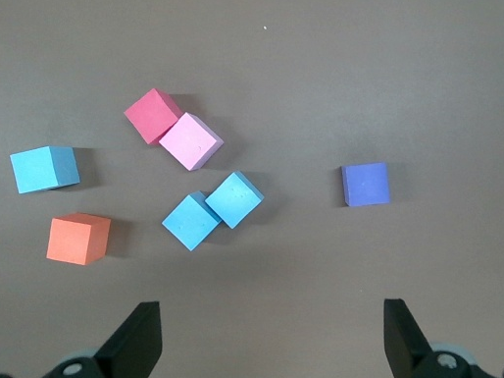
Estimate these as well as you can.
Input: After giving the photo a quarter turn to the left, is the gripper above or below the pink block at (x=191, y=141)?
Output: Above.
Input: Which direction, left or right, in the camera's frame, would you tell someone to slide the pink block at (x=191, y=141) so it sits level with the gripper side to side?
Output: Right.
